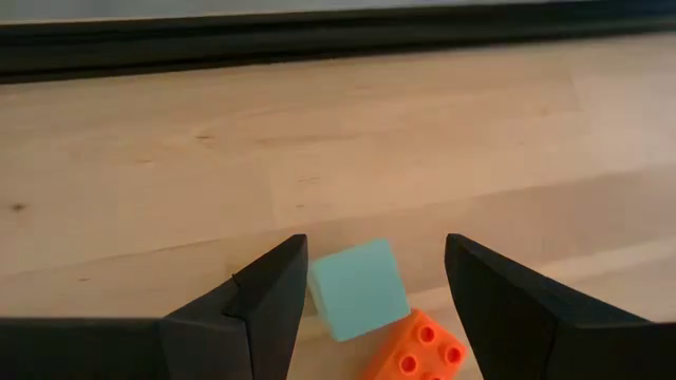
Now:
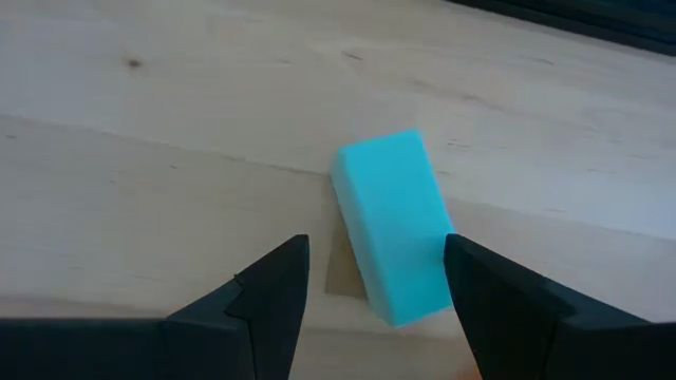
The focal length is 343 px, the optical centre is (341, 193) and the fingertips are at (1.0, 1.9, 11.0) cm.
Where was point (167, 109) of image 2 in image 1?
[61, 235]
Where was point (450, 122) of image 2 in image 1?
[298, 164]
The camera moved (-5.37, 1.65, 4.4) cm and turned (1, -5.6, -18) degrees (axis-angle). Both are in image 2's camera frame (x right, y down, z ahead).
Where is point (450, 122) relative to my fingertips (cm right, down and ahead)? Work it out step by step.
Match in image 1: (298, 164)
Lens distortion: small
With the camera's turn undone = (298, 164) rotated by (-1, 5.6, 18) degrees = (341, 164)
Parallax in x = 341 - 450 = -109 px
Pixels from centre = 341 - 341 = 0 px
Depth = (focal length * move right - pixels from centre * move ahead) / parallax = (343 * (-5.37) - 0 * 4.4) / (-109) = (-1841.91 - 0) / (-109) = -1841.91 / (-109) = 16.9 cm
Right of the camera = (x - centre x) * depth / focal length = (450 - 341) * 16.9 / 343 = 5.4 cm
Down from the camera = (y - centre y) * depth / focal length = (122 - 193) * 16.9 / 343 = -3.5 cm
Offset = (right, down, depth) - fingertips = (5.4, -3.5, 16.9) - (1.0, 1.9, 11.0) = (4.4, -5.4, 5.9) cm
Between the fingers? no
